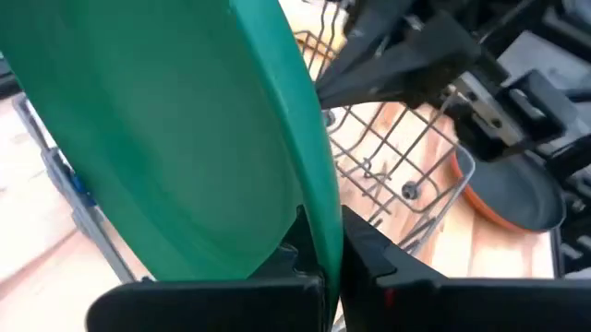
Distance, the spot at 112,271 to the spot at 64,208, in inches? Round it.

3

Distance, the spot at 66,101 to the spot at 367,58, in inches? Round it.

7

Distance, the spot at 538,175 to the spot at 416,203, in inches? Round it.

11

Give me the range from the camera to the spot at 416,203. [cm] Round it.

45

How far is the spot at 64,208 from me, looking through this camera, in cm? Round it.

29

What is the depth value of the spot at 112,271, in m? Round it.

0.27

